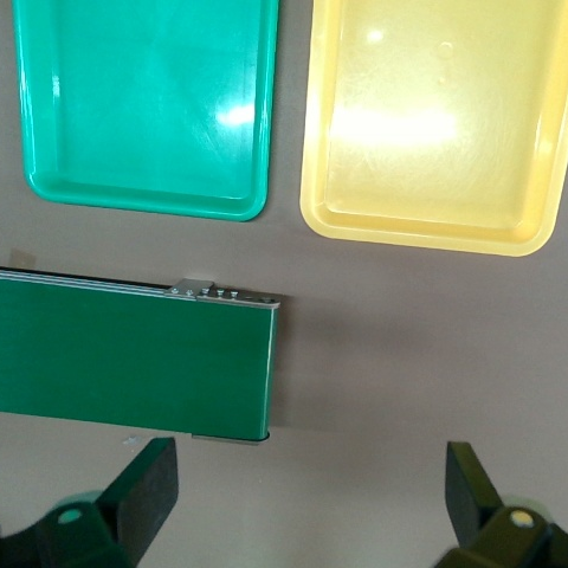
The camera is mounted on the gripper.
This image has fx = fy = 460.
The green tray near (147, 94) is at a depth of 47 cm.
The sideways and vertical offset from the gripper's axis to the green tray near (147, 94) is 19 cm left and 22 cm up.
From the end effector fingertips to the yellow tray near (444, 101) it is 41 cm.
